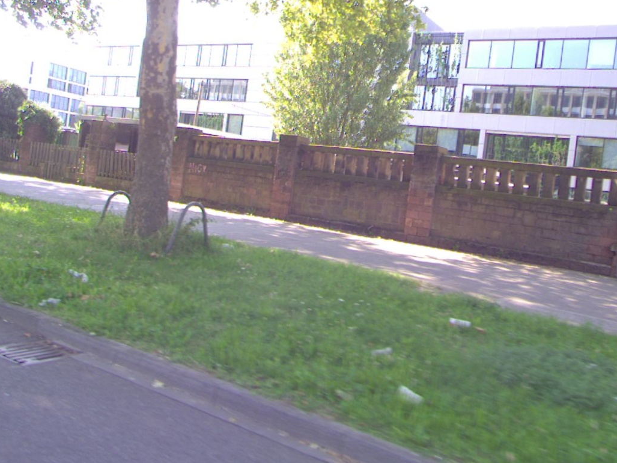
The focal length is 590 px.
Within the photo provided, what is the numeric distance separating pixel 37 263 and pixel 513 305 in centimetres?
632

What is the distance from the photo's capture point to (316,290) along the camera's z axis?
6.79 m

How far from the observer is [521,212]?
14.4 meters

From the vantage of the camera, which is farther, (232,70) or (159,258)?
(232,70)

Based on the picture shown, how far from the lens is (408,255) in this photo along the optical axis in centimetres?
1314

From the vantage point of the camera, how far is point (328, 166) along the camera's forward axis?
1782 centimetres

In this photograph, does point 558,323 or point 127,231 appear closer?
point 558,323

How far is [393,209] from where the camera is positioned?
1646 cm

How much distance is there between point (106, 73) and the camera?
78.4 m

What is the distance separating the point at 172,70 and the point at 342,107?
23179mm

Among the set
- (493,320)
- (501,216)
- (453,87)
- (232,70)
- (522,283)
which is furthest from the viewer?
(232,70)

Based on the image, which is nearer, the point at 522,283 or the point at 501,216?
the point at 522,283

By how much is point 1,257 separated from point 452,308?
18.1 feet

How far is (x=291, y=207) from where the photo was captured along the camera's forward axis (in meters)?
18.4

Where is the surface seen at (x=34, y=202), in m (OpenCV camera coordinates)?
(-6.74, -0.72, 15.20)

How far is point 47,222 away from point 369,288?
621cm

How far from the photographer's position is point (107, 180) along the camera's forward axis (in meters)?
23.3

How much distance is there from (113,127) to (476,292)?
18.5 meters

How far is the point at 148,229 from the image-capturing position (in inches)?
366

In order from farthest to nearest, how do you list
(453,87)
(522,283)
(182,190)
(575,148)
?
(453,87) → (575,148) → (182,190) → (522,283)

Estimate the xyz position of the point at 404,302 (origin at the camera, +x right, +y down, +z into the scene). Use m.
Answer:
(1.24, 0.87, 7.57)

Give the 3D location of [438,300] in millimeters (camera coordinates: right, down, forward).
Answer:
(1706, 864, 7678)

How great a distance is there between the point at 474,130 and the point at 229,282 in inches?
1817
